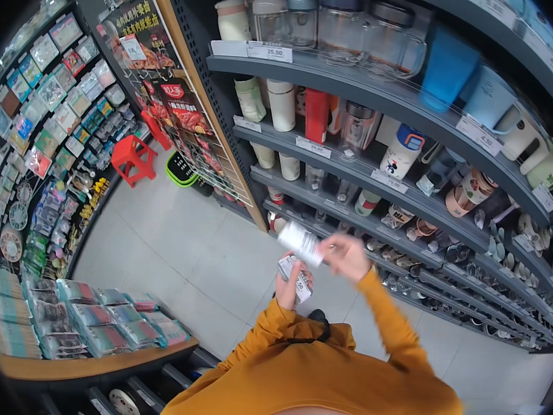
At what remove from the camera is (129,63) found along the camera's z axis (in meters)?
0.464

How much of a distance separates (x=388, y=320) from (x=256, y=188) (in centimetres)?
95.4

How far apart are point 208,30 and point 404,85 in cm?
42.5

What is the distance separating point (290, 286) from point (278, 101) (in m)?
0.449

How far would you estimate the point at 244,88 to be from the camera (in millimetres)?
502

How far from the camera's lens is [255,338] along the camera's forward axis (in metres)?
0.384

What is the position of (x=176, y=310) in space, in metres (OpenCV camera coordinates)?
(-0.862, 0.875, 1.518)

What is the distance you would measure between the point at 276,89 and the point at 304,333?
2.145 feet

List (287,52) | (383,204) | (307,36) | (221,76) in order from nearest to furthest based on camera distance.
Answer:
1. (287,52)
2. (307,36)
3. (221,76)
4. (383,204)

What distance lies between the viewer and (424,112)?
26.2 cm

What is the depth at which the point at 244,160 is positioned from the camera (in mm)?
828

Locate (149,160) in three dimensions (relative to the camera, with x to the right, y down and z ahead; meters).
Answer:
(-1.373, -0.514, 1.954)

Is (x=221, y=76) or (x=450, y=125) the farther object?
(x=221, y=76)

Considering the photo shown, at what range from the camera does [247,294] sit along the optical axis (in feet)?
4.908

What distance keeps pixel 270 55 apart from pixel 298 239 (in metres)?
0.360

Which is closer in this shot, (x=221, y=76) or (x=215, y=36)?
(x=215, y=36)

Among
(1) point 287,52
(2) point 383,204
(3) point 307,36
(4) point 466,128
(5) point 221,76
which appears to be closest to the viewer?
(4) point 466,128

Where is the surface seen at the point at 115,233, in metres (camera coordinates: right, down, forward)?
(-1.789, 0.272, 1.834)

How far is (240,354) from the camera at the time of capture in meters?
0.370

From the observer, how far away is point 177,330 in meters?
1.160

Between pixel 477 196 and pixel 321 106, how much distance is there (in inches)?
16.94

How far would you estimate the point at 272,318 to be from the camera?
388 mm

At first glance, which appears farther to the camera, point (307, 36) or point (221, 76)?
point (221, 76)
